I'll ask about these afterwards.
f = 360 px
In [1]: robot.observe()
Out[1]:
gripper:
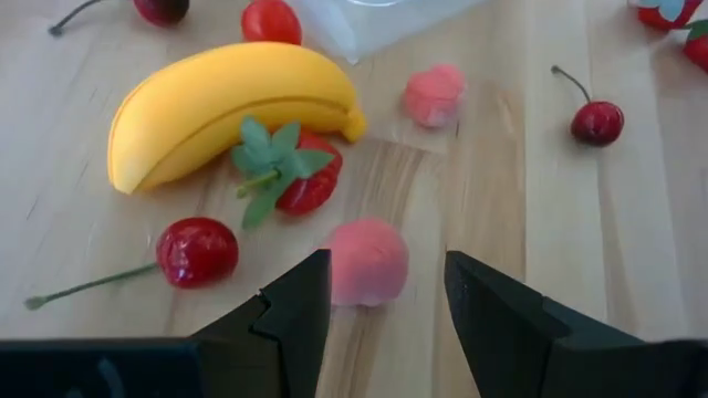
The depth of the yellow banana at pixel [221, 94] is 12.0cm.
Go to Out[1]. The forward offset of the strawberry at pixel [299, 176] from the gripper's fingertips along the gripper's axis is 2.0cm.
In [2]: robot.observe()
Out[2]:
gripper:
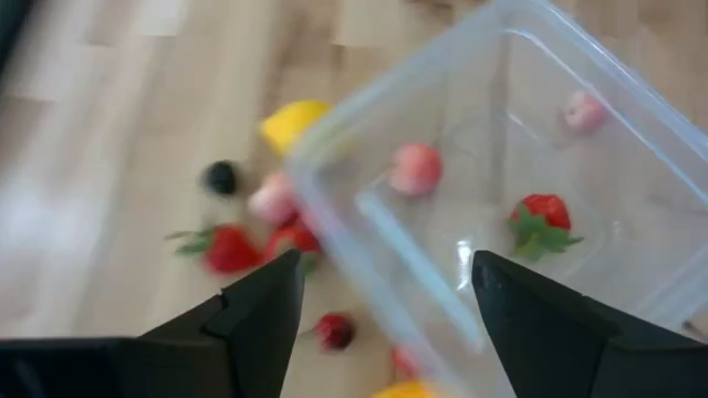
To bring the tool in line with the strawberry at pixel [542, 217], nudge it right.
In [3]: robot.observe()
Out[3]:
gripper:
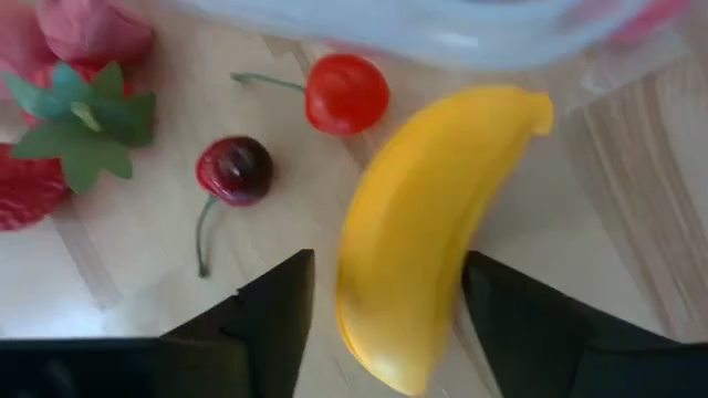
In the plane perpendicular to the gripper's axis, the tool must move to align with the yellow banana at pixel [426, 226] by 0.7cm right and 2.0cm up.
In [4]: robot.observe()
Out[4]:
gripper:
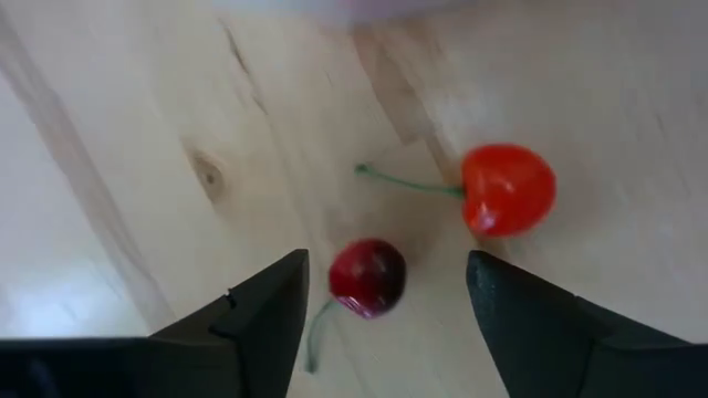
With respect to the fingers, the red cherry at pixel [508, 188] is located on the right.
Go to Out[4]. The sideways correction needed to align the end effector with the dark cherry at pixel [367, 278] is 0.7cm left.
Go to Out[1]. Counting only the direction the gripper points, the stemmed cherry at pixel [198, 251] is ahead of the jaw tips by 0.6cm.
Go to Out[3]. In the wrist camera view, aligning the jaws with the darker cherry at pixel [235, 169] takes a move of 4.7cm left and 2.7cm up.
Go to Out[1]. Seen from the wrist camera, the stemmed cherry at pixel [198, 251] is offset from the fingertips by 6.1cm left.
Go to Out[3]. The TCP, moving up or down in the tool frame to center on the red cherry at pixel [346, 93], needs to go 5.0cm up.
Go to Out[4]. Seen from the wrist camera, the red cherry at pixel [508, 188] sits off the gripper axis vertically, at 2.7cm up.
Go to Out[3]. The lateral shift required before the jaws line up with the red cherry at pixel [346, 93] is 1.3cm left.
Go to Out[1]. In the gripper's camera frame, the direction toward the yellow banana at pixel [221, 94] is up.
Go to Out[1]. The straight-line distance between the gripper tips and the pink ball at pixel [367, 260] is 2.5cm.
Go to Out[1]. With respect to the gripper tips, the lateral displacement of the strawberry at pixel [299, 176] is 3.0cm left.
